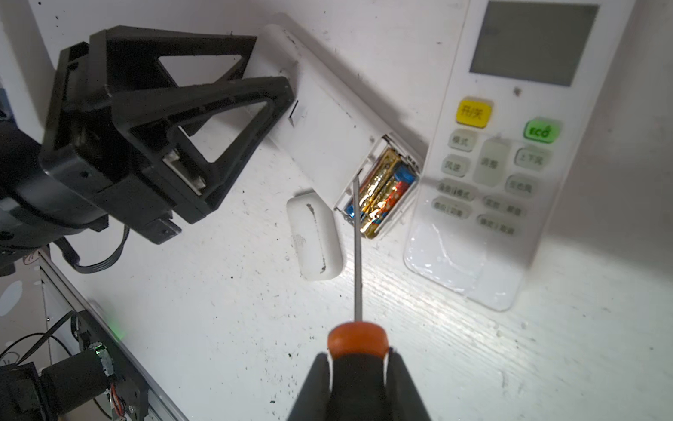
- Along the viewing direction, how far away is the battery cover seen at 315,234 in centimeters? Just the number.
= 18.5
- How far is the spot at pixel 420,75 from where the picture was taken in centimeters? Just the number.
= 13.9
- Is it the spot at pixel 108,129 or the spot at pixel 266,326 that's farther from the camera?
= spot at pixel 266,326
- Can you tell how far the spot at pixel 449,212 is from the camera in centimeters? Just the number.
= 12.6
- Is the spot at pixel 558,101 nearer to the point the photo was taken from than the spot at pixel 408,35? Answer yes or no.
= Yes
